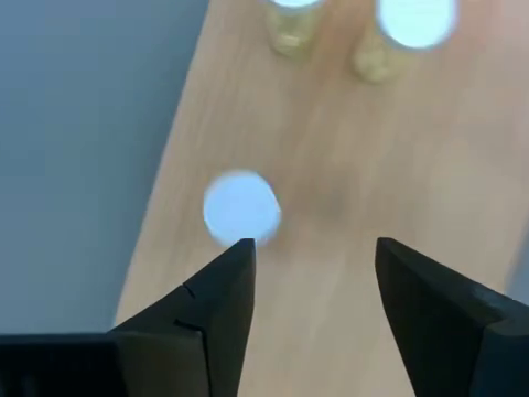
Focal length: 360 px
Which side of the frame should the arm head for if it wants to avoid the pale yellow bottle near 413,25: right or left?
left
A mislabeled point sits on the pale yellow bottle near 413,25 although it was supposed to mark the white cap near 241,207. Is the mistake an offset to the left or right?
right
